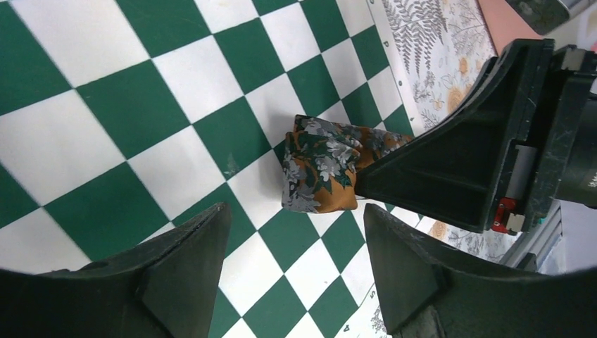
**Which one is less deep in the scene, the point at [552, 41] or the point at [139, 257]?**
the point at [139, 257]

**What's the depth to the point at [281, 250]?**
approximately 19.9 cm

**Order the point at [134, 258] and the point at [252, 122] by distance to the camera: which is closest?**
the point at [134, 258]

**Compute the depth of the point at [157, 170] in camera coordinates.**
approximately 15.2 cm

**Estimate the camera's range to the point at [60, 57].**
approximately 12.8 cm

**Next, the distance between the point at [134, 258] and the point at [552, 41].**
approximately 19.1 cm

